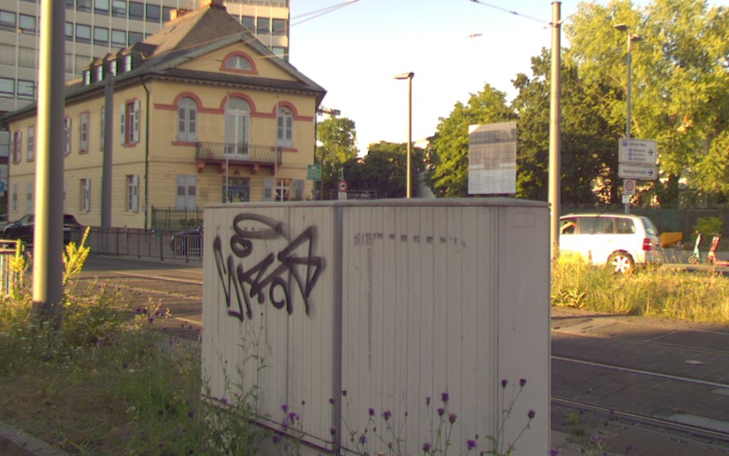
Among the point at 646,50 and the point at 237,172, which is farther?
the point at 646,50

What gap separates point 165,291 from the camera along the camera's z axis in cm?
1271

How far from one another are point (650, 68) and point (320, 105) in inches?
1100

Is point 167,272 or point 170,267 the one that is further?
point 170,267

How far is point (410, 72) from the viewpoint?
1550 centimetres

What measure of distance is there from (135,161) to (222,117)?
5.35 m

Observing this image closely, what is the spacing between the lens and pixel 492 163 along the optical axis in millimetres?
58064

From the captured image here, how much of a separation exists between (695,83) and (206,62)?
3689cm

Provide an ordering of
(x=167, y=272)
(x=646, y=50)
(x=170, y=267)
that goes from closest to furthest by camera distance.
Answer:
1. (x=167, y=272)
2. (x=170, y=267)
3. (x=646, y=50)

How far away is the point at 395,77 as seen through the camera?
15585 mm

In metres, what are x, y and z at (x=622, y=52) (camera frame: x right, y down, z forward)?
(20.46, -13.53, 52.03)

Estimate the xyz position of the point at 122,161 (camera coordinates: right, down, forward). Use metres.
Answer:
(-13.97, -3.76, 38.79)

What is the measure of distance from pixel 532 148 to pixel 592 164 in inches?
350

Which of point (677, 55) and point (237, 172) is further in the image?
point (677, 55)

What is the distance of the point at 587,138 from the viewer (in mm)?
58073

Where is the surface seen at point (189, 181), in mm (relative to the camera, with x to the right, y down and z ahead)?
(-9649, -2525, 37026)

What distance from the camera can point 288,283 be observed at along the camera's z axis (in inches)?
576

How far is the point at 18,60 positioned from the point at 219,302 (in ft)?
217

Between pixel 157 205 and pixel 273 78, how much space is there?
9709 millimetres

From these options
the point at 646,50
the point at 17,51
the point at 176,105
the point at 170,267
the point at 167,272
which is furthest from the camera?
the point at 17,51

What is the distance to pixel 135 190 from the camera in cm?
3724

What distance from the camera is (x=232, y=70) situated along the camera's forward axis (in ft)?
124

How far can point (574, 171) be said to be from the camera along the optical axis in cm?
5848
